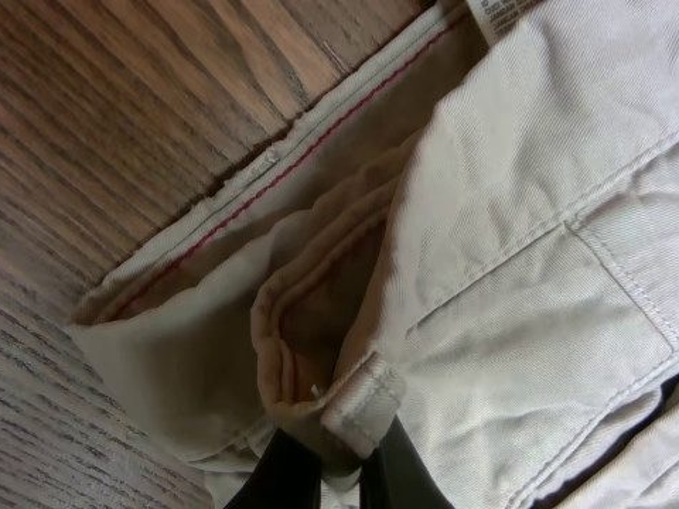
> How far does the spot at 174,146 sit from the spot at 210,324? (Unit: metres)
~0.042 metres.
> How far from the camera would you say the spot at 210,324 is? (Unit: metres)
~0.109 metres.
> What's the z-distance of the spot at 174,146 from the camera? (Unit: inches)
~4.0 inches.
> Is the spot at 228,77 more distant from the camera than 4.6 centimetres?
Yes.
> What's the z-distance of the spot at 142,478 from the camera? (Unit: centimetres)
~11.2 centimetres.
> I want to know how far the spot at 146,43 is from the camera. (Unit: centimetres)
~9.6 centimetres.
